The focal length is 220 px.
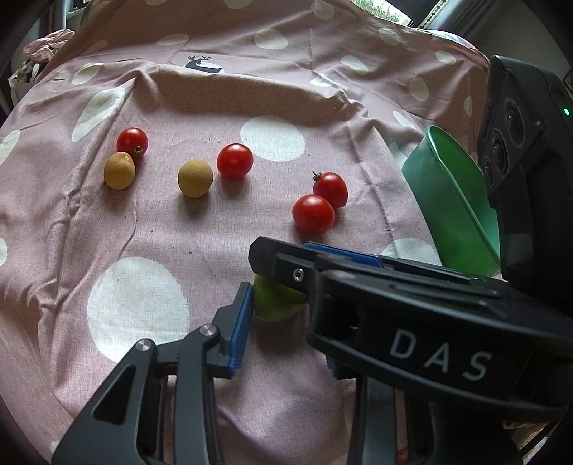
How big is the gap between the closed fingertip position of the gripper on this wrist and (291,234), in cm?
4.4

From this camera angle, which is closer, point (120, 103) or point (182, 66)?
point (120, 103)

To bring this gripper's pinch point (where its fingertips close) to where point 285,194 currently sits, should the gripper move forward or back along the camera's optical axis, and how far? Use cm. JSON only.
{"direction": "forward", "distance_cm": 4.2}

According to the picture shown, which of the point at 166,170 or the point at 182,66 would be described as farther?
the point at 182,66

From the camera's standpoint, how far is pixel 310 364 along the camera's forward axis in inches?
4.40

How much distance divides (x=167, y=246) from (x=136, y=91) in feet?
0.551

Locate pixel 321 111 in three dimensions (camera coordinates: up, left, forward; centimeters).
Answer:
(14.4, -4.0, 22.7)

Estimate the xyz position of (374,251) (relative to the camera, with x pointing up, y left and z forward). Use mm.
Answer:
(-14, -71, 168)

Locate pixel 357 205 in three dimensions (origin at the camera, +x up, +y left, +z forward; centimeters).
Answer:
(2.5, -6.1, 18.5)

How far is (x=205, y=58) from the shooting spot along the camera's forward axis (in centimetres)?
23.9

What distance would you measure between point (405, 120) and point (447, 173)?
12.46 inches

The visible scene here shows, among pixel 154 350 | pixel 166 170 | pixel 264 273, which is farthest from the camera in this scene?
pixel 166 170

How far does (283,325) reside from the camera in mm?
124

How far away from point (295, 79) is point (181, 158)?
23.4cm

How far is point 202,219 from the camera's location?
140mm

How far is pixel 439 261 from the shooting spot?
5.98 inches

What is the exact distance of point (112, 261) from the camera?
10.5 cm

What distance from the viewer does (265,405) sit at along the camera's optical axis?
0.077 meters

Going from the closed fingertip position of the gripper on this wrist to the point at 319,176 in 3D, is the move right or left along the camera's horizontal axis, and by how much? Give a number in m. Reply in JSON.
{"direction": "right", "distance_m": 0.026}

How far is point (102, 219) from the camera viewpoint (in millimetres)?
109

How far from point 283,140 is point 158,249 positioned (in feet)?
0.505

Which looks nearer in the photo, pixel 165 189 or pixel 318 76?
pixel 165 189

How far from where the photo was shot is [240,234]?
14.5 centimetres

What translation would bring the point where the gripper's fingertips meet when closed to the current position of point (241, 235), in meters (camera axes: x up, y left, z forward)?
(0.034, 0.030, 0.014)

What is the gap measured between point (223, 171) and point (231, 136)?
0.186ft

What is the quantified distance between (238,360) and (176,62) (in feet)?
1.190

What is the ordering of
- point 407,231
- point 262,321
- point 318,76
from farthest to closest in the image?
point 318,76, point 407,231, point 262,321
